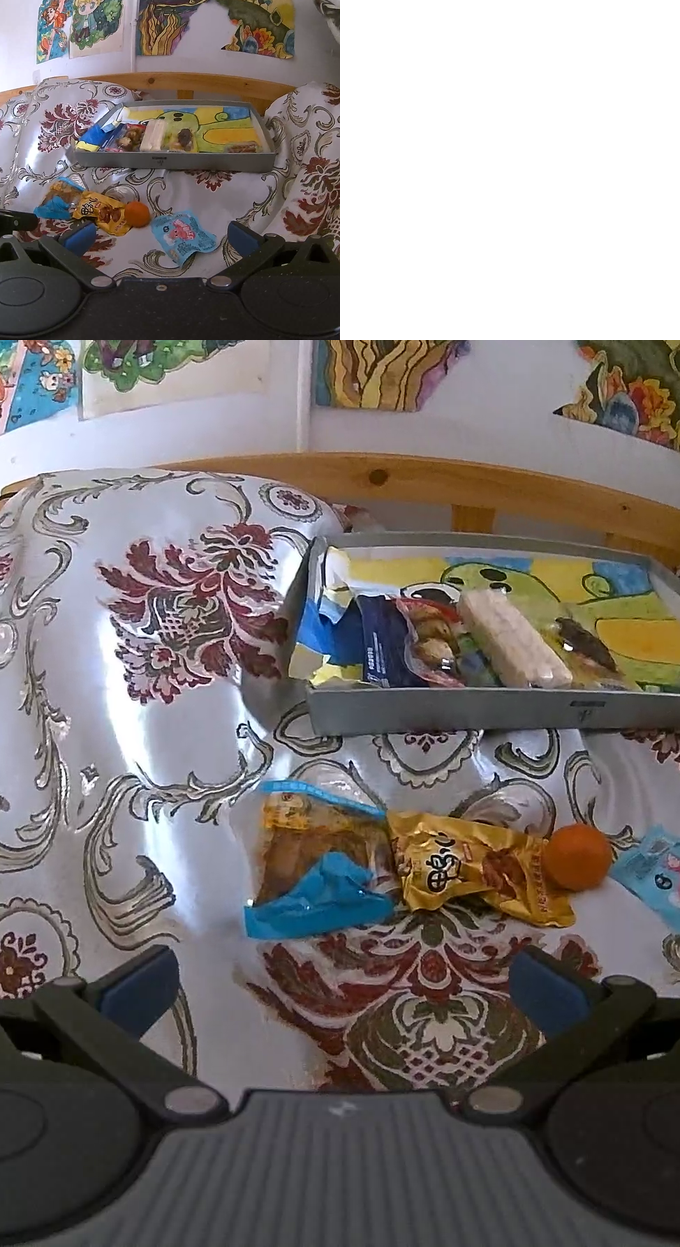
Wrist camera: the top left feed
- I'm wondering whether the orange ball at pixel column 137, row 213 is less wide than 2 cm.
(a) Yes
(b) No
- b
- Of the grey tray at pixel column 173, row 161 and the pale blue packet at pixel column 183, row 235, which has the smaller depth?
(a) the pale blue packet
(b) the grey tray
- a
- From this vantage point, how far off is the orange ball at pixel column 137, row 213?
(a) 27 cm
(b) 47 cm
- a
